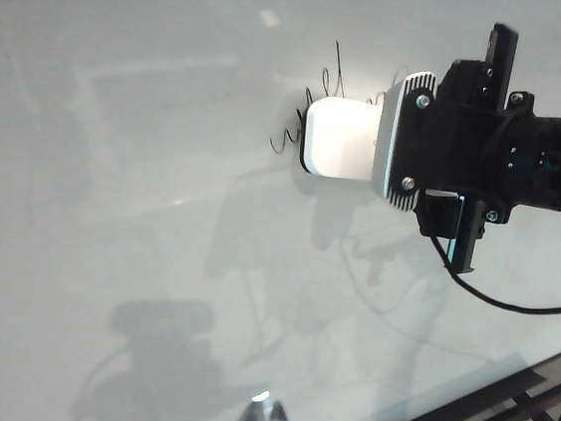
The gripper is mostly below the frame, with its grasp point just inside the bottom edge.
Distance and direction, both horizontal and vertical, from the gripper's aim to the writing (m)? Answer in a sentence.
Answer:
Aiming the tool tip at the writing without moving forward requires 0.005 m to the right and 0.004 m up.
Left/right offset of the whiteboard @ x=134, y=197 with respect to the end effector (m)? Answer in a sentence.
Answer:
The left-right offset of the whiteboard with respect to the end effector is 0.126 m to the left.
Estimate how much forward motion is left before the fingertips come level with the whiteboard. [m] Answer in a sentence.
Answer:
Looking down the gripper's axis, the fingertips are behind the whiteboard by 0.247 m.
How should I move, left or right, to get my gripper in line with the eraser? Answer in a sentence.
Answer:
The eraser lies to the gripper's right.
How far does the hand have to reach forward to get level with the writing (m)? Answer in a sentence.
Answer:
Ignoring sideways offset, the writing is ahead of the fingertips along the tool axis by 0.306 m.
